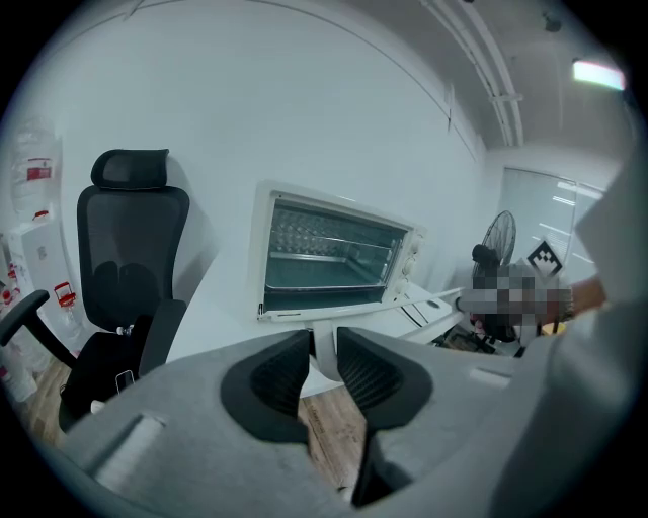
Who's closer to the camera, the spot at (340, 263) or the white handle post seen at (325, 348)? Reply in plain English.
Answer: Looking at the spot at (340, 263) and the white handle post seen at (325, 348), the camera sits closer to the white handle post seen at (325, 348).
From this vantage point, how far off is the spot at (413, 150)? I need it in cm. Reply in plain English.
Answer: Along the camera's viewing axis, the spot at (413, 150) is 82.1 centimetres out.
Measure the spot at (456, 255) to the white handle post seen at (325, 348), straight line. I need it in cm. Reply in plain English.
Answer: In the real scene, the spot at (456, 255) and the white handle post seen at (325, 348) are separated by 232.3 centimetres, point to point.
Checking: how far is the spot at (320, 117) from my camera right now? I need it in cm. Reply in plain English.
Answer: In camera coordinates, the spot at (320, 117) has a depth of 55.7 centimetres.
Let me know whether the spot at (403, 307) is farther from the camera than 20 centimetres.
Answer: Yes
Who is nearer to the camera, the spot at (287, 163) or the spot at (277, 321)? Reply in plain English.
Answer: Comparing the spot at (287, 163) with the spot at (277, 321), the nearer to the camera is the spot at (277, 321).
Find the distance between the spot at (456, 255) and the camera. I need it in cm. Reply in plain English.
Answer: Measured from the camera, the spot at (456, 255) is 163.3 centimetres away.
